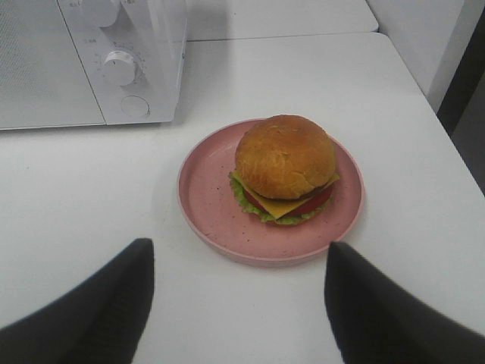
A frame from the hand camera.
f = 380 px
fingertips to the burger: 23.6 centimetres.
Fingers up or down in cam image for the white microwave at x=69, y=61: Up.
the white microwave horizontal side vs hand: Left.
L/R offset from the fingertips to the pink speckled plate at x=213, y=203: 3.2 centimetres left.
